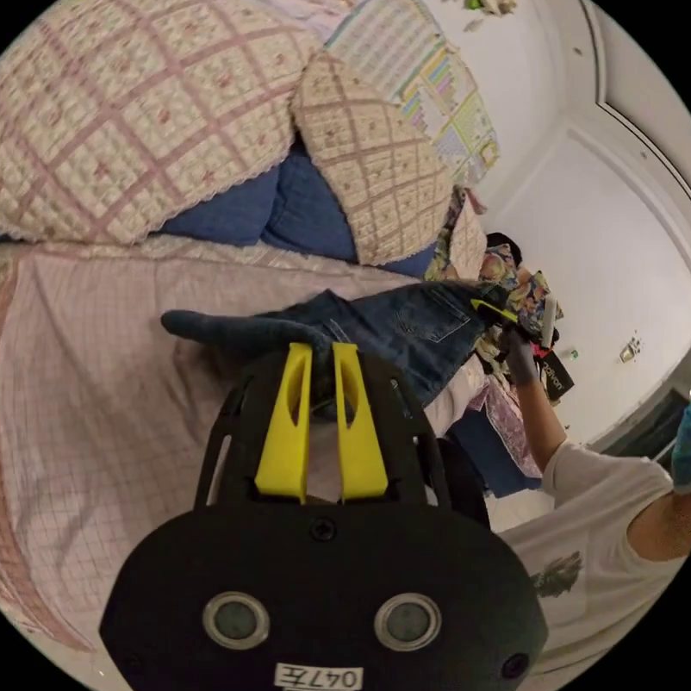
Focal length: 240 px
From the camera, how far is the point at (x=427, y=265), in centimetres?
247.6 centimetres or so.
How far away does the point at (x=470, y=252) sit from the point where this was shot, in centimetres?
It's 320.6 centimetres away.
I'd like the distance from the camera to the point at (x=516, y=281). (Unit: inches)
It's 155.6 inches away.
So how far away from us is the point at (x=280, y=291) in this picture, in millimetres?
Estimated at 1069 millimetres.
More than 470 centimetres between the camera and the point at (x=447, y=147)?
nope
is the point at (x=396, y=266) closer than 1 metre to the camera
nope
